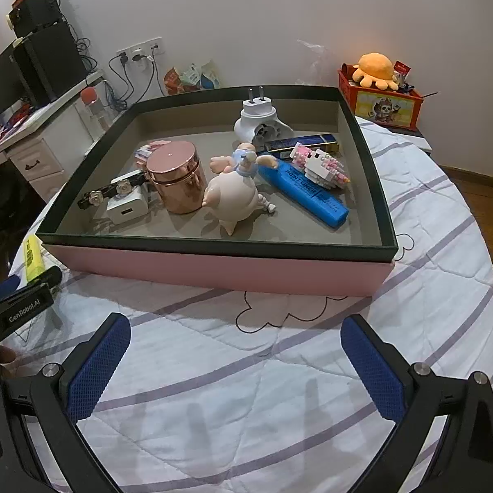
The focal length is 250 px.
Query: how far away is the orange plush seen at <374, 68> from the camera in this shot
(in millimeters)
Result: 662 millimeters
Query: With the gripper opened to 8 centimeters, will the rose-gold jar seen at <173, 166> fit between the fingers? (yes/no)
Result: Yes
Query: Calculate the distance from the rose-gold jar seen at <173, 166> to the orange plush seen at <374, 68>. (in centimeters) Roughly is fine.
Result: 95 centimeters
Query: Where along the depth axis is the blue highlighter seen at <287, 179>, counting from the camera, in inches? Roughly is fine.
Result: 9 inches
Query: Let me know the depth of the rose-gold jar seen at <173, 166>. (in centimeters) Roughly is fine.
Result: 19 centimeters
